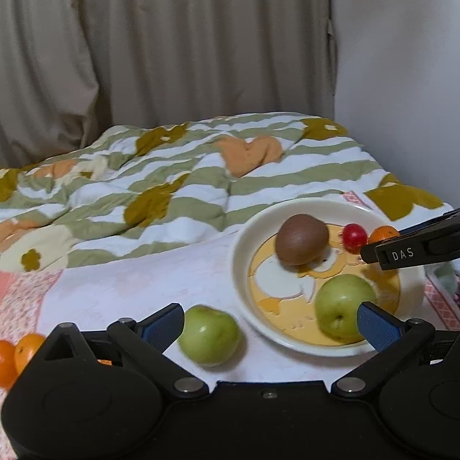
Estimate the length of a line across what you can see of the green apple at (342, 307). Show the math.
True span: about 5.8 cm
Edge pixels: (332, 339), (353, 274)
Apparent span = sqrt((353 - 332)^2 + (339 - 274)^2) = 68 px
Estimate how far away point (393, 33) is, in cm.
67.5
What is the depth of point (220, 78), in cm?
112.6
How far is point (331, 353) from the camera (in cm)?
19.6
